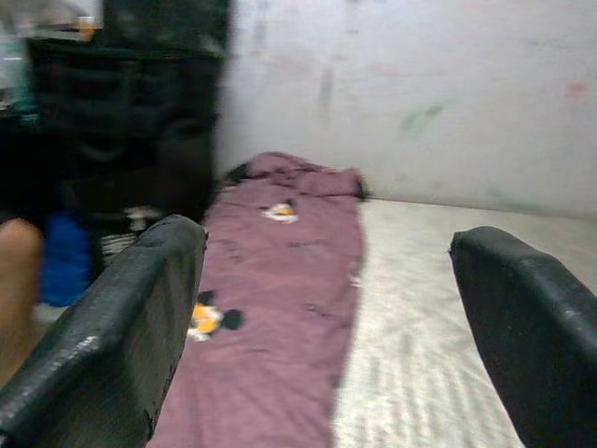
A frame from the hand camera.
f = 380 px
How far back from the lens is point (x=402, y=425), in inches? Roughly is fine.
21
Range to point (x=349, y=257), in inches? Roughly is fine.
35
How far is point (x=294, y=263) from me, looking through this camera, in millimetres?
863
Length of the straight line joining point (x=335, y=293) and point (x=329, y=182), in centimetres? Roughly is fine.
54
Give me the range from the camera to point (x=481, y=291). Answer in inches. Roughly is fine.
3
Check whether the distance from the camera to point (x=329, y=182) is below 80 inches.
Yes
